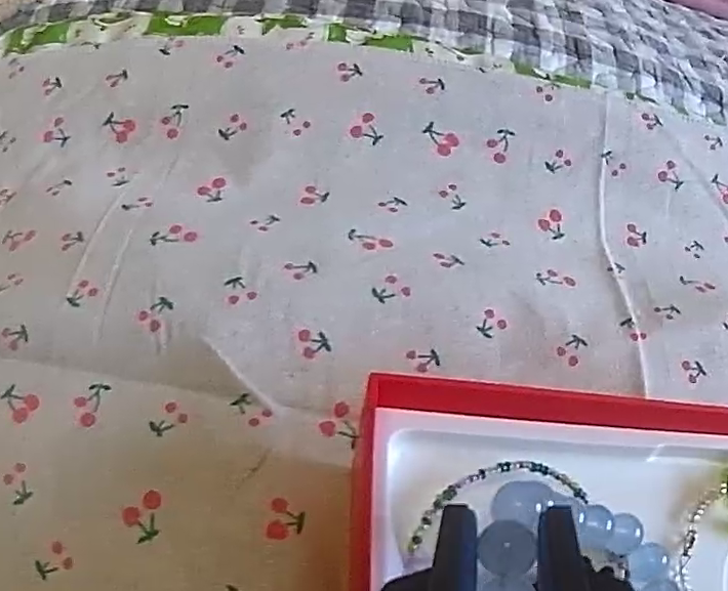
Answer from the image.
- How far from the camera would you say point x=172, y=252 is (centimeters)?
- 23.2 centimeters
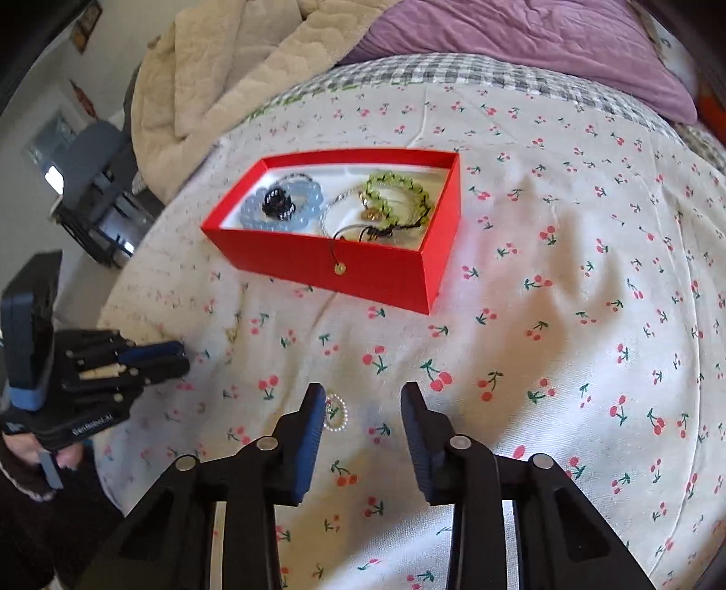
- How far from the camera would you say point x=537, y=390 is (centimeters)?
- 10.7 centimeters
